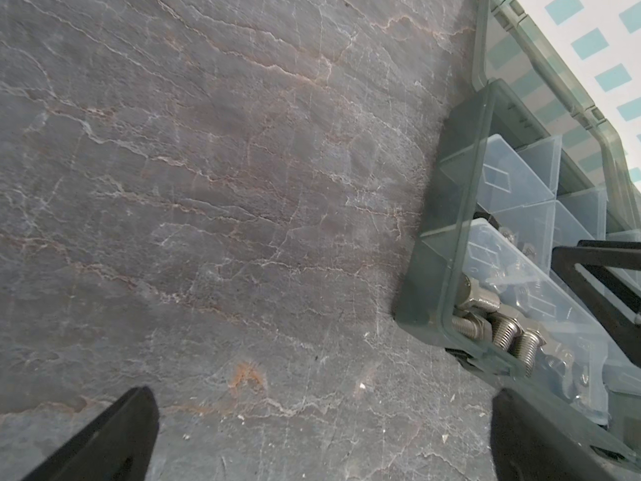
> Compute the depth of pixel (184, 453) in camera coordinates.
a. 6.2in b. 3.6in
a
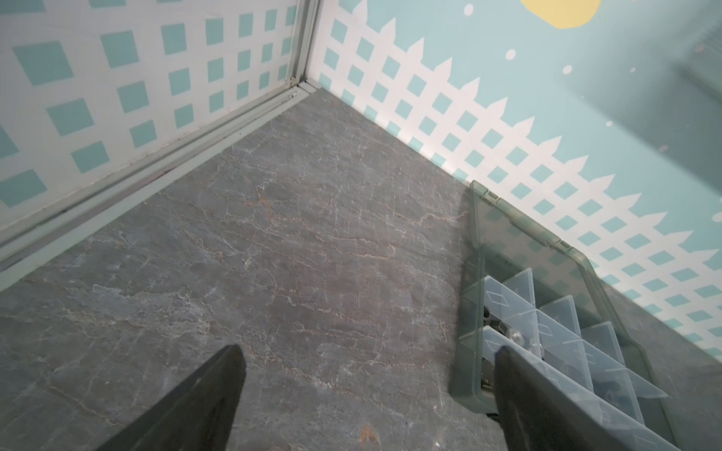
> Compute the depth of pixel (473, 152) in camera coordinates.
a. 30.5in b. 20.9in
b
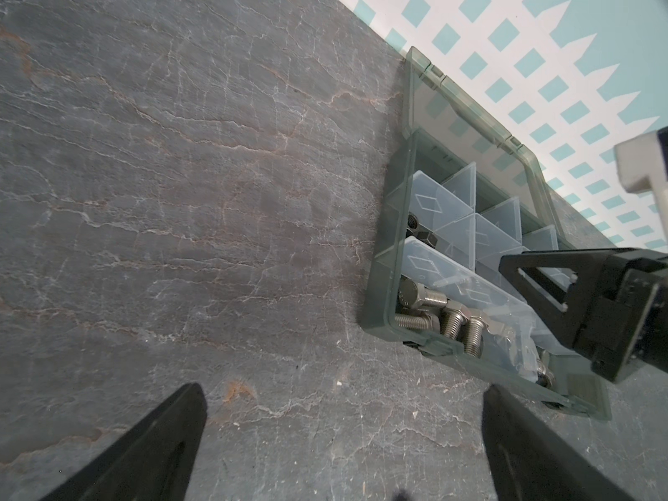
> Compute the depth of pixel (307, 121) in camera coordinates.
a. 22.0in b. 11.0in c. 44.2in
b
